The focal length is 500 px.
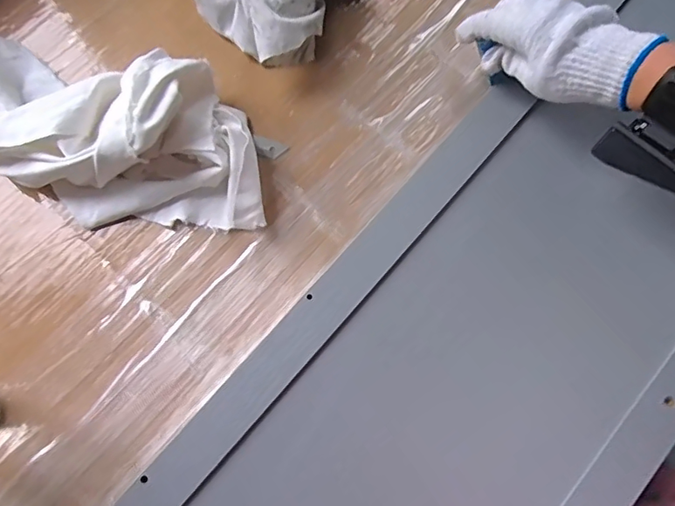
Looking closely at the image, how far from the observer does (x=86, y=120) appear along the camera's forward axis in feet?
1.431

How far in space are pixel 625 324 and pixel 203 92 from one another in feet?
1.598

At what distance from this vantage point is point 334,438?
60.6cm

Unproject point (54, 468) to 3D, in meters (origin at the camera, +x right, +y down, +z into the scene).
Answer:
(-0.229, 0.174, 0.404)

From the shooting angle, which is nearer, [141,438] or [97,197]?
[141,438]

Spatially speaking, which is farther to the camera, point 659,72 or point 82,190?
point 82,190

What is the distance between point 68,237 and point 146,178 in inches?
3.51

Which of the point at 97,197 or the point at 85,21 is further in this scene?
the point at 85,21

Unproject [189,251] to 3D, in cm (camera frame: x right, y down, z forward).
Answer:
(-13.4, -0.1, 45.1)

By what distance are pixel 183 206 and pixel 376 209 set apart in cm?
17.4

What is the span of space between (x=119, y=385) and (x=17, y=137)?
0.747 ft

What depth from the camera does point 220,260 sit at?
449mm

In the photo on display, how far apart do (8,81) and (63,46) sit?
63mm

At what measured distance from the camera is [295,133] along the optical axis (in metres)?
0.489

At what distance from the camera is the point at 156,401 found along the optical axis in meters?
0.416

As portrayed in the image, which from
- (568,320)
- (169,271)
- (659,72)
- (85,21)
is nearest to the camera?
(659,72)

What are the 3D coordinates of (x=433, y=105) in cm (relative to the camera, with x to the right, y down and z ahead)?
(9.2, -14.2, 48.9)

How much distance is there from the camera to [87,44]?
19.72 inches

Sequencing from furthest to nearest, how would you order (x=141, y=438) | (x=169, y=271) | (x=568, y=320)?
(x=568, y=320), (x=169, y=271), (x=141, y=438)

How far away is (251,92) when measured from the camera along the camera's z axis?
495 millimetres

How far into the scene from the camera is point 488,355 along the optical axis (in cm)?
60.8

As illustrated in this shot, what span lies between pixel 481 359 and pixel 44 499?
1.529 ft

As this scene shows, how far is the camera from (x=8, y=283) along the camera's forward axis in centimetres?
43.8
